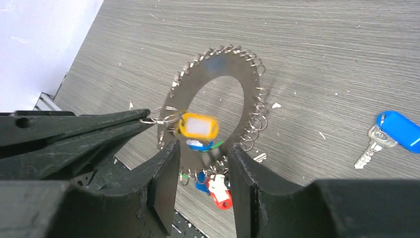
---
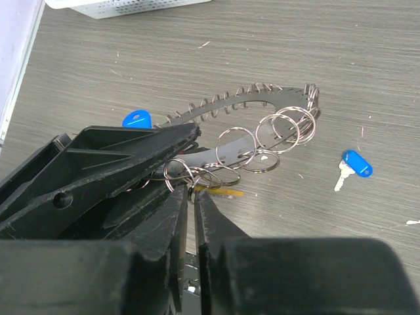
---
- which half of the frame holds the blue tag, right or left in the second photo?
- right
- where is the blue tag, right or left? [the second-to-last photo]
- right
